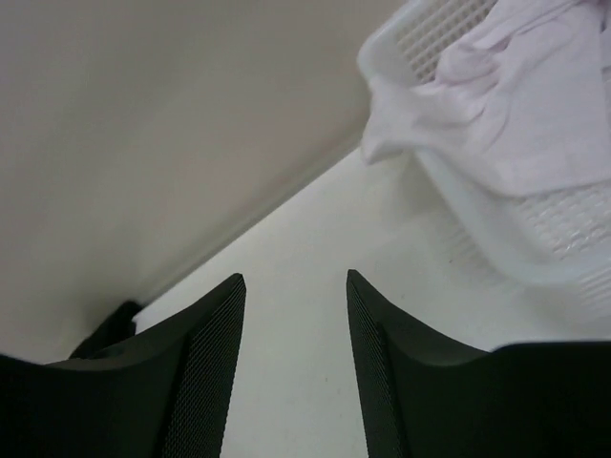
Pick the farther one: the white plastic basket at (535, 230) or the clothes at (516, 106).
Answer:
the clothes
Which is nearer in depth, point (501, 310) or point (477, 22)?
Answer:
point (501, 310)
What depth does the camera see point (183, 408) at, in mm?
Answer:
78mm
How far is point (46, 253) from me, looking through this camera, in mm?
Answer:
581mm
